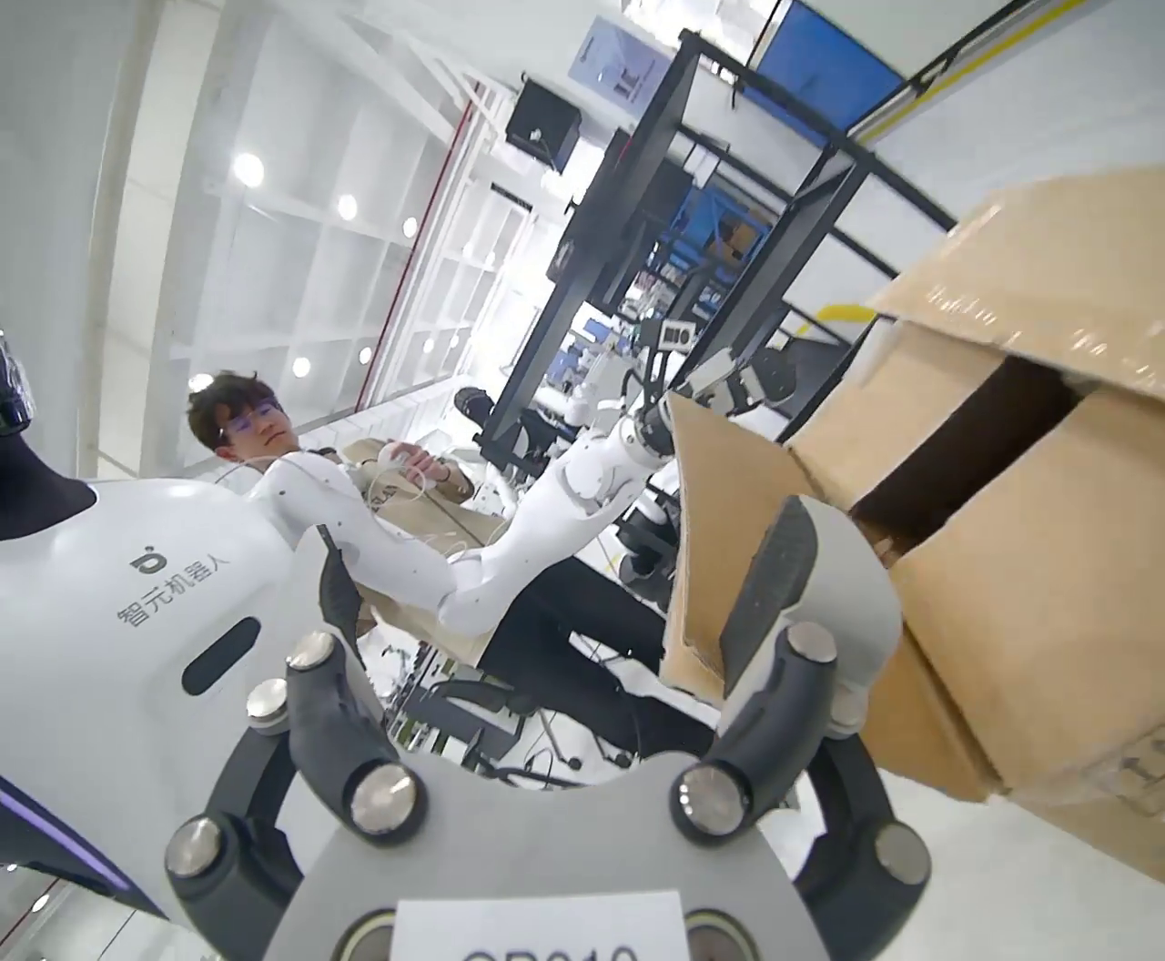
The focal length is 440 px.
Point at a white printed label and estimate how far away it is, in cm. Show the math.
Pixel: (601, 925)
Endpoints: (394, 926), (684, 926)
Size in the image = 684 - 394 = 290 px
Actual size ≈ 3.1 cm
Distance = focal length · actual size / size in the image = 440 · 3.1 / 290 = 4.7 cm
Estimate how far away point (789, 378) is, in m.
0.413
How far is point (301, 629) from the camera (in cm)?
8.5
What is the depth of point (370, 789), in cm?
5.5
